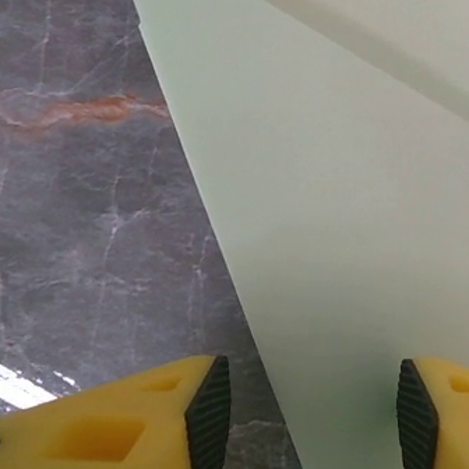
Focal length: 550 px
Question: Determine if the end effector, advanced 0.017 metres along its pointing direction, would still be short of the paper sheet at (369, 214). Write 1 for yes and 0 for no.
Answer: 1

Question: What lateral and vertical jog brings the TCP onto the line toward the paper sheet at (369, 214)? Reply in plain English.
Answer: About 0.011 metres to the right and 0.016 metres up.

